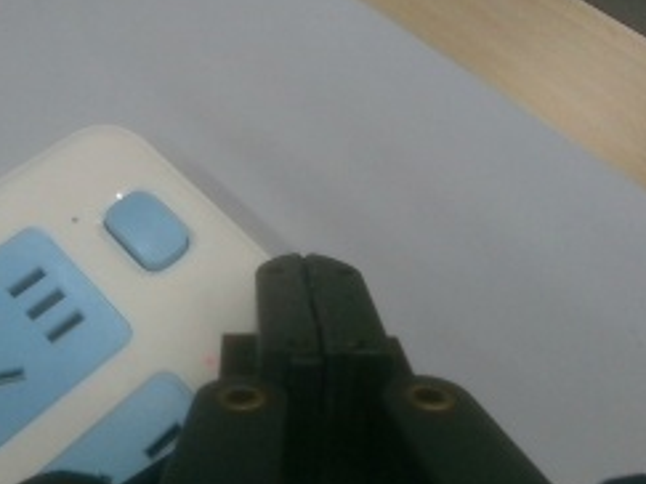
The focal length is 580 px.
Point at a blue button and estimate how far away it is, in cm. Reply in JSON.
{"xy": [144, 224], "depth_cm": 12.3}
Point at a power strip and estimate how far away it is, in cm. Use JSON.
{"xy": [43, 315], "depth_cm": 11.3}
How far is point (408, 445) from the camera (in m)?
0.06
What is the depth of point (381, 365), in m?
0.08
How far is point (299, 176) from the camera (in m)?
0.17
